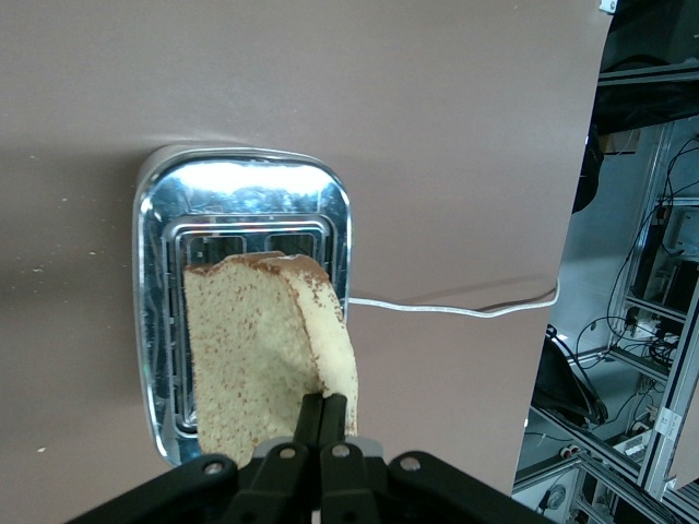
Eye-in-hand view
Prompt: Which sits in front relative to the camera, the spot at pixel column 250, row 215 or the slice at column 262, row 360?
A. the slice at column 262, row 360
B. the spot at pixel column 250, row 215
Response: A. the slice at column 262, row 360

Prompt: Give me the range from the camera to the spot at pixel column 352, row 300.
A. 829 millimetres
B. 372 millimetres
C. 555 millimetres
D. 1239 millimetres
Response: C. 555 millimetres

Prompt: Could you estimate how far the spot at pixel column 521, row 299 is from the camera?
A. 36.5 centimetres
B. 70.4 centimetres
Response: B. 70.4 centimetres

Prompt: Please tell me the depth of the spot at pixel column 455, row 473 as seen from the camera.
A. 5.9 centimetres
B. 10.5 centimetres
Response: B. 10.5 centimetres

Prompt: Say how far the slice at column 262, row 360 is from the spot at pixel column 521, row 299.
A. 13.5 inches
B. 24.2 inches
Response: B. 24.2 inches

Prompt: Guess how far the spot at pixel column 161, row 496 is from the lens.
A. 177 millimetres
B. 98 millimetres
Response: B. 98 millimetres

